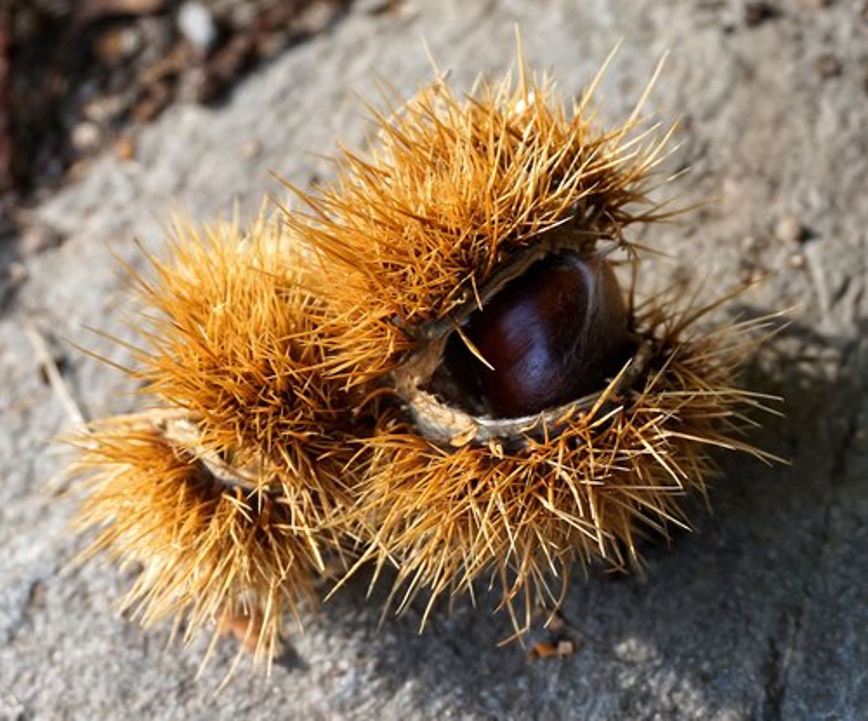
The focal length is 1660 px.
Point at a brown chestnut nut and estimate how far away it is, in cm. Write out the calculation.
Pixel: (545, 337)
Endpoints: (471, 391), (617, 284)
Size in the image = √((617 − 471)² + (391 − 284)²) = 181 px
Physical size ≈ 2.4 cm
Distance = focal length × physical size / size in the image = 1660 × 2.4 / 181 = 22.0 cm
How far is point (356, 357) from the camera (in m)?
0.22
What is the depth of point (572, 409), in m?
0.21
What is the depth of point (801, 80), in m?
0.28
